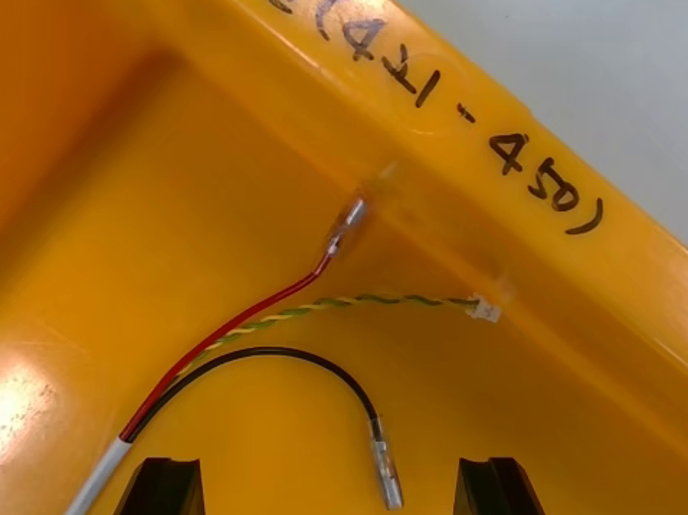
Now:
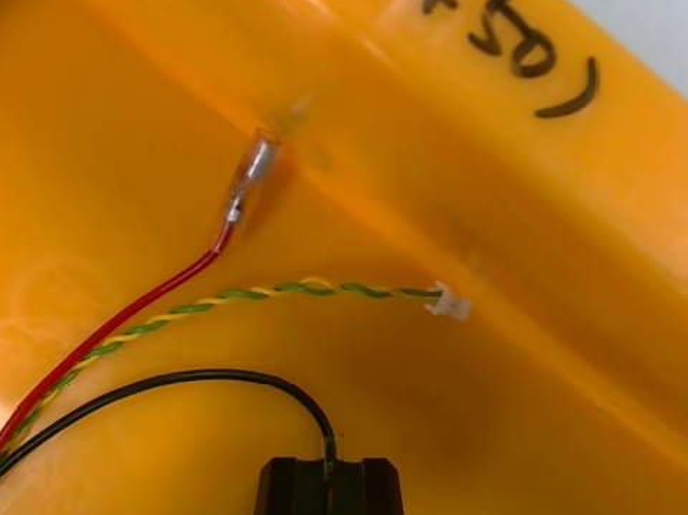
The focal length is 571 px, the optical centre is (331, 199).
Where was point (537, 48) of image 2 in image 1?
[567, 193]
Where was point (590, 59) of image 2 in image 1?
[598, 199]
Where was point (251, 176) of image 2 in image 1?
[349, 222]
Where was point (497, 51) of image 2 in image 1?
[544, 195]
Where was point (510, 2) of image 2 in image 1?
[552, 166]
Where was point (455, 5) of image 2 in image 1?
[520, 169]
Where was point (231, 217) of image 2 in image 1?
[330, 251]
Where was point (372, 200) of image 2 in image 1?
[438, 242]
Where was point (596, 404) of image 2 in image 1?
[596, 387]
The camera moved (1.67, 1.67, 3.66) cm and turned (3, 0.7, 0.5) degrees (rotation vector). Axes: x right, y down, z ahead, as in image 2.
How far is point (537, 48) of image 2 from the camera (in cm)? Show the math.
Same point in image 1: (567, 193)
Lens distortion: small
Without the rotation = (567, 193) rotated by (-3, -0.7, -0.5) degrees = (559, 221)
Disparity in y = 221 - 48 = 173 px
Pixels from centre = 221 - 199 = 22 px
Depth = (focal length × move down - pixels from centre × move ahead) / disparity = (571 × 1.67 - 22 × 3.66) / 173 = (953.57 - 80.52) / 173 = 873.05 / 173 = 5.0 cm
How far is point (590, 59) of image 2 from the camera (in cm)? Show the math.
Same point in image 1: (598, 199)
Lens distortion: small
Without the rotation = (598, 199) rotated by (-3, -0.7, -0.5) degrees = (590, 227)
Disparity in y = 227 - 59 = 168 px
Pixels from centre = 227 - 199 = 28 px
Depth = (focal length × move down - pixels from centre × move ahead) / disparity = (571 × 1.67 - 28 × 3.66) / 168 = (953.57 - 102.48) / 168 = 851.09 / 168 = 5.1 cm
